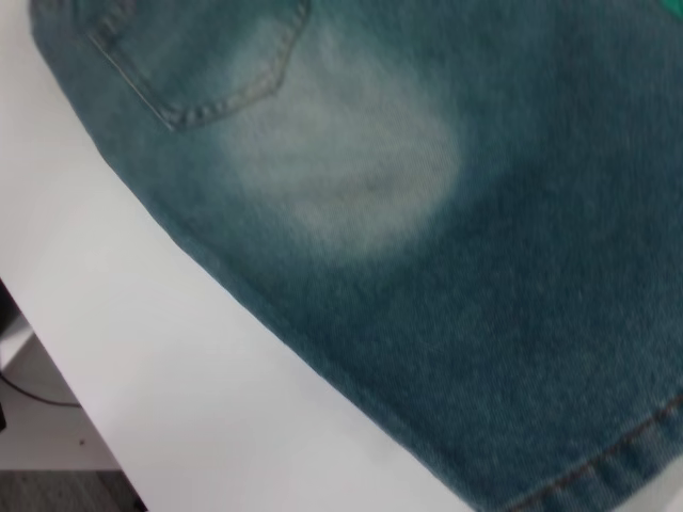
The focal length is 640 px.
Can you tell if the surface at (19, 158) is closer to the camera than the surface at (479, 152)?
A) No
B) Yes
A

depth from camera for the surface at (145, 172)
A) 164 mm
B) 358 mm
B

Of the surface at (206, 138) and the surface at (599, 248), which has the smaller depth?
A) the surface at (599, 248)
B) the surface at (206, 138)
A

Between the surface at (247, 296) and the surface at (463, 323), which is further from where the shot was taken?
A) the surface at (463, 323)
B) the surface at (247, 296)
B

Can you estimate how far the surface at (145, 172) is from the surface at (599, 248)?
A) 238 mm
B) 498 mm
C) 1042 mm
A

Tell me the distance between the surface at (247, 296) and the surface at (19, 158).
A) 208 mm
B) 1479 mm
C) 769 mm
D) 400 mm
A

